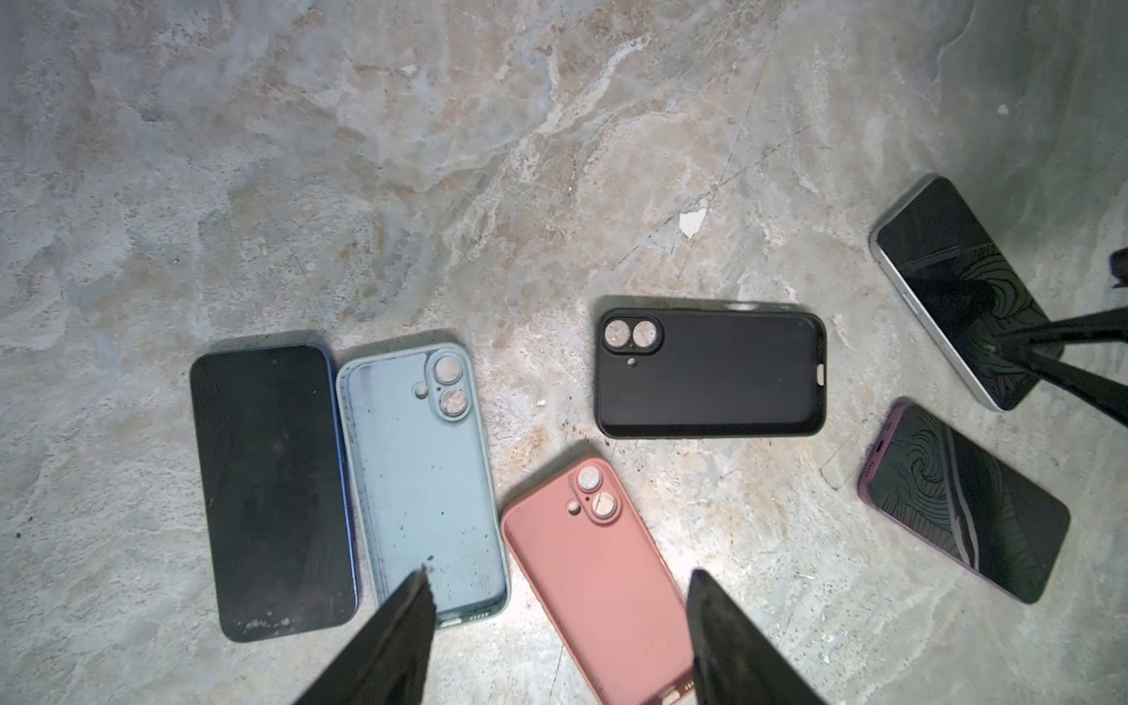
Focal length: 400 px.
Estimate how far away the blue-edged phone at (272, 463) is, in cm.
20.4
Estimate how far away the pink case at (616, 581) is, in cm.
23.9
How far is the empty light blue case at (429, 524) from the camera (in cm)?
21.7
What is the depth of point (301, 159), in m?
0.225
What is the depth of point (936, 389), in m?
0.272
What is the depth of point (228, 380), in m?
0.210
